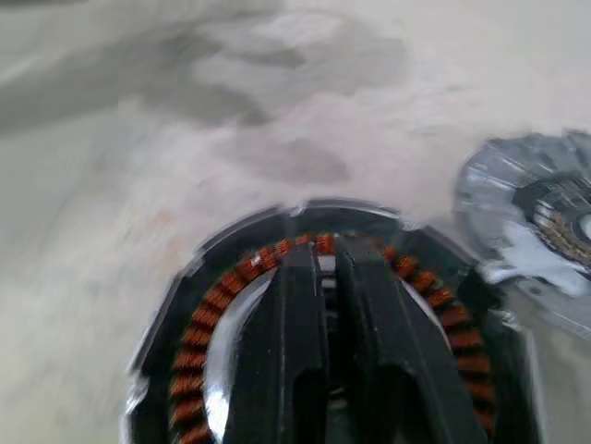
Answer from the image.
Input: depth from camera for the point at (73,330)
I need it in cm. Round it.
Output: about 11 cm
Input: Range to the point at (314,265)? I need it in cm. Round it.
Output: about 8 cm
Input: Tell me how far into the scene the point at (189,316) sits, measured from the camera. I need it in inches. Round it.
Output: about 4 in
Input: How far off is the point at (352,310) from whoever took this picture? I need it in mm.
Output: about 70 mm
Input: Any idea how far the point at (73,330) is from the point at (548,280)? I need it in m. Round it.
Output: about 0.13 m
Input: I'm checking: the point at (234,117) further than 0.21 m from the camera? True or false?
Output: false
